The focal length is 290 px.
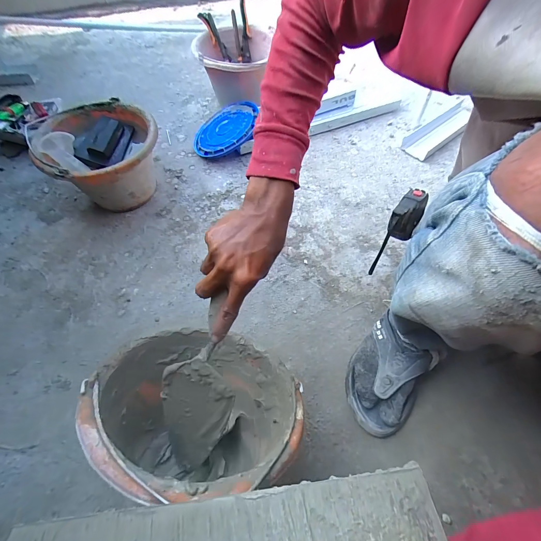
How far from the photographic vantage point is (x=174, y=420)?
0.36 m

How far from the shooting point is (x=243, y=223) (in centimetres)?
31.8

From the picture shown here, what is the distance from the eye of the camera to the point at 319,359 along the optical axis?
0.53 metres

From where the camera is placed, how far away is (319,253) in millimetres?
643

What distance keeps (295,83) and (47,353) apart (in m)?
0.62

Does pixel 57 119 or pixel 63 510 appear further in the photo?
pixel 57 119

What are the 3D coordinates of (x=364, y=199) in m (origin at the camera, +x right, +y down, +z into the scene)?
(0.235, -0.176, 0.716)

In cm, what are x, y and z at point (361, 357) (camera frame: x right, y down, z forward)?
(15.6, 14.9, 49.5)

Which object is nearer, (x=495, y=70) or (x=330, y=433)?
(x=495, y=70)

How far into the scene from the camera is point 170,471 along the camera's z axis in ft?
1.30

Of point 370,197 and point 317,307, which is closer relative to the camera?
point 317,307

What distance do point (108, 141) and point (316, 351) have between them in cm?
62.5

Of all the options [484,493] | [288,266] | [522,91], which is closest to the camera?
[522,91]

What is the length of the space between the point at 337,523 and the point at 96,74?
1379 millimetres

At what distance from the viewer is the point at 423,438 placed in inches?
18.09

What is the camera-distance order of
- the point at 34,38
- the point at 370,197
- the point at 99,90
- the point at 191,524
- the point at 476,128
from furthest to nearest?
1. the point at 34,38
2. the point at 99,90
3. the point at 370,197
4. the point at 476,128
5. the point at 191,524

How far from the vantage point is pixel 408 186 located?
738 millimetres

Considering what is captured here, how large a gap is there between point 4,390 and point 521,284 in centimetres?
73.5

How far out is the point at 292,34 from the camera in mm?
292

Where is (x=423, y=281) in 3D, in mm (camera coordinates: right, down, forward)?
(122, 9, 230)

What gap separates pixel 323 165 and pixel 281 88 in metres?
0.51

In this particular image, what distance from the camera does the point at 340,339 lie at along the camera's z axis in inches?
21.48

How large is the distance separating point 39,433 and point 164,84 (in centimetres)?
106.5
